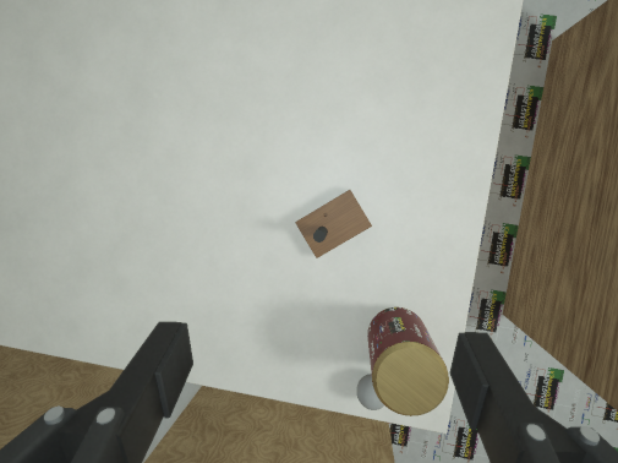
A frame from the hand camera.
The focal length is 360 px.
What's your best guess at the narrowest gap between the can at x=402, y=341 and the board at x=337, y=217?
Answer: 0.100 m
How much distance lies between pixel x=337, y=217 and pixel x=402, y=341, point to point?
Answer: 0.157 m
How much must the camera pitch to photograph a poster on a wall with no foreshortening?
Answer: 80 deg
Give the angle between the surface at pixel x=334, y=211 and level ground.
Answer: 1 deg
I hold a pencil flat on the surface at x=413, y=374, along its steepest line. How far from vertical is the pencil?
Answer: 90 deg
